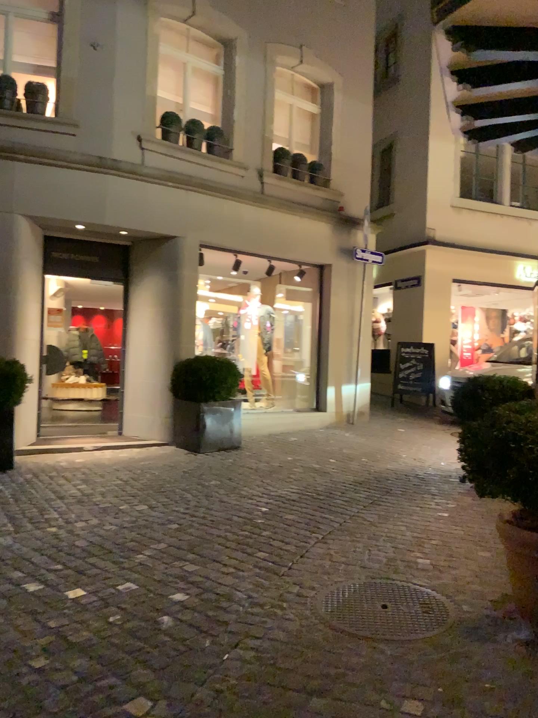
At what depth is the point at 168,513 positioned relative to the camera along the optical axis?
14.4ft

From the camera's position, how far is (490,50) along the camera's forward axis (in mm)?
3412

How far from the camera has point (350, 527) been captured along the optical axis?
4.15 metres

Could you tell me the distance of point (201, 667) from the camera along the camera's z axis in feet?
7.86

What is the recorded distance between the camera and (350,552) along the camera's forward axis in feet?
12.0

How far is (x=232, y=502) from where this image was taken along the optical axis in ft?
15.5

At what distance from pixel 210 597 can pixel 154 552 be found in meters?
0.71

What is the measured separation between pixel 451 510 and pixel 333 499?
3.01ft

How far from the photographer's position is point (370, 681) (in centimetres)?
229

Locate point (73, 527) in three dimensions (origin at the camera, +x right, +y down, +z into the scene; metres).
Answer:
(-1.32, 1.19, 4.01)

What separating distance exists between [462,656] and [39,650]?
1.77m

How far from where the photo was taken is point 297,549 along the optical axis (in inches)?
146

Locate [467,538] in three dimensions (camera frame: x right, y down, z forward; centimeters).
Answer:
(132, 124, 393)

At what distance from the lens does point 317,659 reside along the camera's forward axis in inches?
97.0

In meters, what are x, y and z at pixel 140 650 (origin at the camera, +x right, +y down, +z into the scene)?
(-0.54, 1.26, 2.50)
